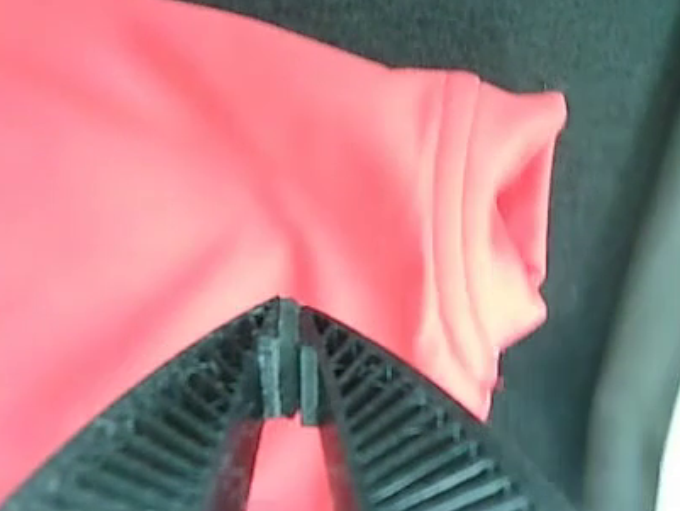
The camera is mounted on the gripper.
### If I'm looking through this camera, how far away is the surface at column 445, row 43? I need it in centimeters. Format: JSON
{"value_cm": 18.8}

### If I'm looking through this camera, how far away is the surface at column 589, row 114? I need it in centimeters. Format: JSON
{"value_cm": 19.2}

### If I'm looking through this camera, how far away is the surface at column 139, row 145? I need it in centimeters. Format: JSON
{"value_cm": 18.7}

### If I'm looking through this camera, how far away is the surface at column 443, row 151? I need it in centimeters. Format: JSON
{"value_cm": 17.7}

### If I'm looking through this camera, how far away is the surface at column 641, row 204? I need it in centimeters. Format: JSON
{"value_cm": 19.6}

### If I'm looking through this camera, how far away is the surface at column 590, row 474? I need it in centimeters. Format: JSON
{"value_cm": 20.7}

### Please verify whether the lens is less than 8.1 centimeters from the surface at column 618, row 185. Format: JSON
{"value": false}

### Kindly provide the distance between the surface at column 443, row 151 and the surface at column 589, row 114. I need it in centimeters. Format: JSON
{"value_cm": 4.4}

